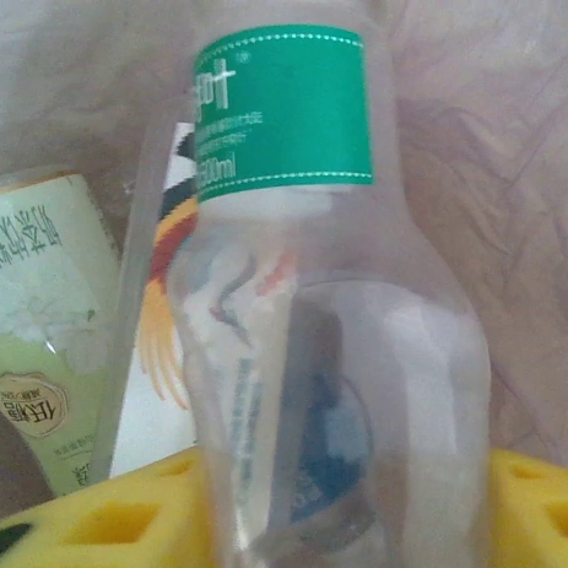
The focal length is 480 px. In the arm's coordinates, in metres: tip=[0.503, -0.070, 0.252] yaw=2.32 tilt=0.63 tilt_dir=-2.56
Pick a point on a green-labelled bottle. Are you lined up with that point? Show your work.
Green-labelled bottle: pixel (339, 368)
Spot straight below the gripper: (351, 476)
Offset right in the image ≈ -0.004 m
Offset up in the image ≈ 0.020 m
Image right, in the arm's axes = (cos(yaw), sin(yaw)) = (cos(2.32), sin(2.32)) = (-0.681, 0.732)
Image up, in the arm's axes = (-sin(yaw), cos(yaw)) = (-0.732, -0.681)
Move = offset right × image right + offset up × image up = -0.004 × (-0.681, 0.732) + 0.020 × (-0.732, -0.681) = (-0.012, -0.017) m
Goal = tip + move = (0.503, -0.070) + (-0.012, -0.017) = (0.491, -0.087) m
Length of the move = √((-0.012)² + (-0.017)²) = 0.021 m
Lined up (within 0.02 m)? 0.021 ≥ 0.02, so no
